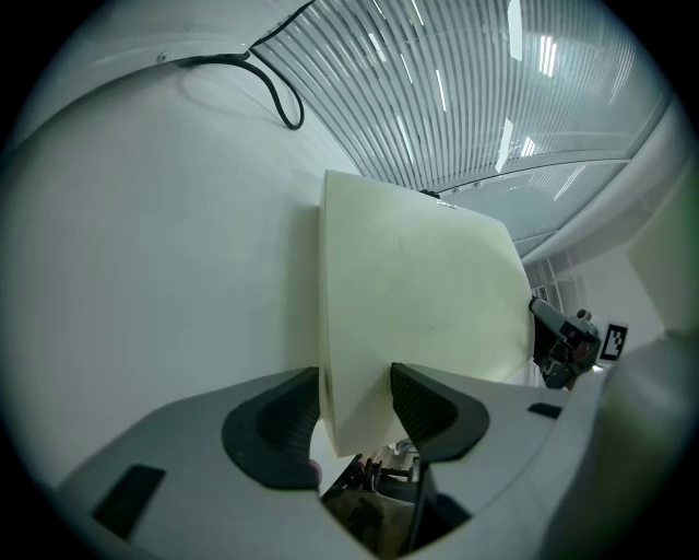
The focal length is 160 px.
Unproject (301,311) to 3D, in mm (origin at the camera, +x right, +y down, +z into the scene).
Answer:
(-44, 26, 143)

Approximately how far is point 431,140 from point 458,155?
13.4 centimetres

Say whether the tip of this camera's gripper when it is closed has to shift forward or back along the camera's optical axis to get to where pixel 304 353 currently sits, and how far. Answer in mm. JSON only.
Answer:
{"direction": "forward", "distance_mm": 23}

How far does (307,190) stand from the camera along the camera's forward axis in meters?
0.189

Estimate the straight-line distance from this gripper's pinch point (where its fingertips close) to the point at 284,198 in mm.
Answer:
162

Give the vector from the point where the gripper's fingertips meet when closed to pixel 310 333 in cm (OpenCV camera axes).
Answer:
(-4.5, -0.7, 3.5)

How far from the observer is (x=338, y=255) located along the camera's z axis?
0.112 metres

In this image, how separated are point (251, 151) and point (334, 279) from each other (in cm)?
14.6

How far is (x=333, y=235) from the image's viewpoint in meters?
0.115

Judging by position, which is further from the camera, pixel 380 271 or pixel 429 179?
pixel 429 179

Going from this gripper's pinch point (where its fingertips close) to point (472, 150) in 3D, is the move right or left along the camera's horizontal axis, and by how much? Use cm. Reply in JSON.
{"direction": "right", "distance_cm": 40.1}

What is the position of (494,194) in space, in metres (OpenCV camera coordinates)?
(0.688, -0.425, 0.591)

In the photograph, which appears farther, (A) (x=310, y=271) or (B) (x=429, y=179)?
(B) (x=429, y=179)

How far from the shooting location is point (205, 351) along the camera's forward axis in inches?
2.68

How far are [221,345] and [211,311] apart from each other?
2.0 cm

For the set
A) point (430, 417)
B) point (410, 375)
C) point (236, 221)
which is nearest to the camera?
point (430, 417)

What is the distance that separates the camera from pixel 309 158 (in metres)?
0.209

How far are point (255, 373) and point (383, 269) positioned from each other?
113 millimetres

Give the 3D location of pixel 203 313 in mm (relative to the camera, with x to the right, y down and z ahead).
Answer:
(-81, 17, 72)

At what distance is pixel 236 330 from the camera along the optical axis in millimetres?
88

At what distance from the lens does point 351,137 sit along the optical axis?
1.160 feet

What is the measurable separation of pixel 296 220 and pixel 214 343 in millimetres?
133

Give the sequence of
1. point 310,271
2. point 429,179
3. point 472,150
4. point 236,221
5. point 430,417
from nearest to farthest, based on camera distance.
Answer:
point 430,417 → point 236,221 → point 310,271 → point 472,150 → point 429,179

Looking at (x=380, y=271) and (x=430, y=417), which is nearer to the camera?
(x=430, y=417)

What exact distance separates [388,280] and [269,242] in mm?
99

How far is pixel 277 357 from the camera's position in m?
0.110

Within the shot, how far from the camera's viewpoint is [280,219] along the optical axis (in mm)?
140
